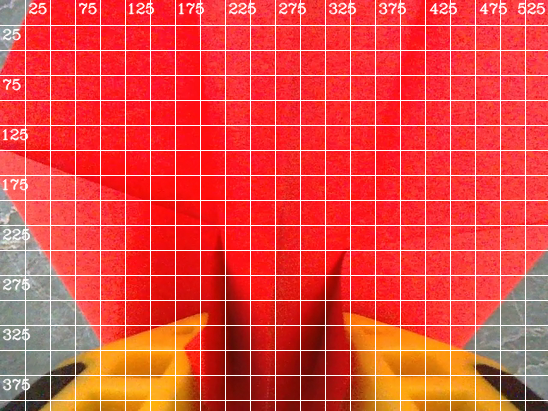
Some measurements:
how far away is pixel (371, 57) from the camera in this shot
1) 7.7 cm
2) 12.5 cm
1
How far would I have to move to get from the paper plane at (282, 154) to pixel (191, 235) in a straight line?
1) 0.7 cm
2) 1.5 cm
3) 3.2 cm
3
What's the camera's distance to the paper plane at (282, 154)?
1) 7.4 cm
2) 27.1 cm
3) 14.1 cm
1
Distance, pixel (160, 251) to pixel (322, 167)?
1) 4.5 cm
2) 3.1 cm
1
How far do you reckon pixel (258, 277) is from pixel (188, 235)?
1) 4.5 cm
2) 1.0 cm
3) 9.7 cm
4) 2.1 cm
4
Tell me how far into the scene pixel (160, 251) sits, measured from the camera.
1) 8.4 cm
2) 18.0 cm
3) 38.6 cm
1
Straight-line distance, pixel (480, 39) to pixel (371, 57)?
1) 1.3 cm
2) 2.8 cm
2
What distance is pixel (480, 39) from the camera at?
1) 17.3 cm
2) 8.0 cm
2
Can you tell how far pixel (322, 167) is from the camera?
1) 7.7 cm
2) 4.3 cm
1
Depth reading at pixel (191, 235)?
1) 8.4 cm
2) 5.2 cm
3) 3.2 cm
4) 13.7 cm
1
